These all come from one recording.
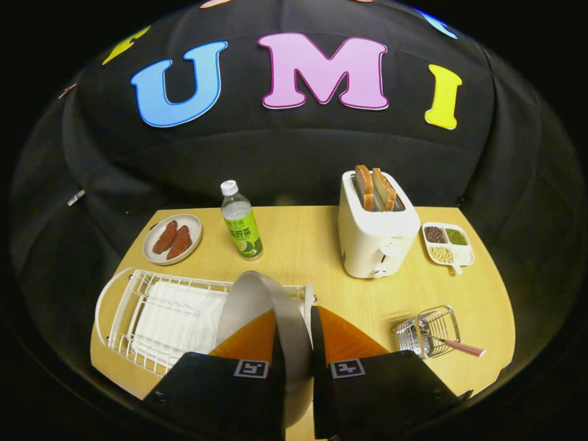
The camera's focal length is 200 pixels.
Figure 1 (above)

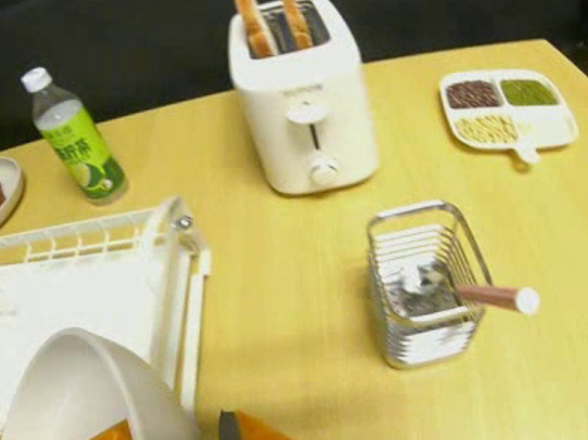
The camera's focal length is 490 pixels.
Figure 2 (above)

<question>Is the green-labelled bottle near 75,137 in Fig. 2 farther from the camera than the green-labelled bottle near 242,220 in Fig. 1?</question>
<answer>yes</answer>
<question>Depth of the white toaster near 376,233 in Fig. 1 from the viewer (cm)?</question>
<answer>about 28.8 centimetres</answer>
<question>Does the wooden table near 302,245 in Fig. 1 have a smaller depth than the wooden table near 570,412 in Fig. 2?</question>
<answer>no</answer>
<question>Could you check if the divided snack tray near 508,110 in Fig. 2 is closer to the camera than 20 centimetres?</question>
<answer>no</answer>
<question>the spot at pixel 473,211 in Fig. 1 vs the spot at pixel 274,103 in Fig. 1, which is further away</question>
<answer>the spot at pixel 473,211 in Fig. 1</answer>
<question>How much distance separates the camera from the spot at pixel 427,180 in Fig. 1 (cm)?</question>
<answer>about 61.7 centimetres</answer>
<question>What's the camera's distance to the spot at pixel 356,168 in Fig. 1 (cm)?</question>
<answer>about 36.9 centimetres</answer>
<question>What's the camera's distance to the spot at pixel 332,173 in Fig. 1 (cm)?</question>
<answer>about 59.3 centimetres</answer>
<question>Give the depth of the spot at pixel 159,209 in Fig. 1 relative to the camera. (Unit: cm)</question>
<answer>about 67.8 centimetres</answer>
